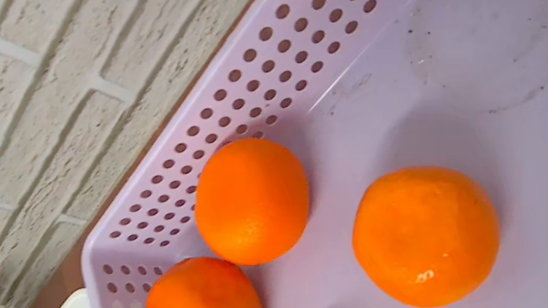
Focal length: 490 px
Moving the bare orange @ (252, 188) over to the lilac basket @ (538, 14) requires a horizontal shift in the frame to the right.
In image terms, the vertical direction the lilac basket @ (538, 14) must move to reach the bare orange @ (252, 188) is down.
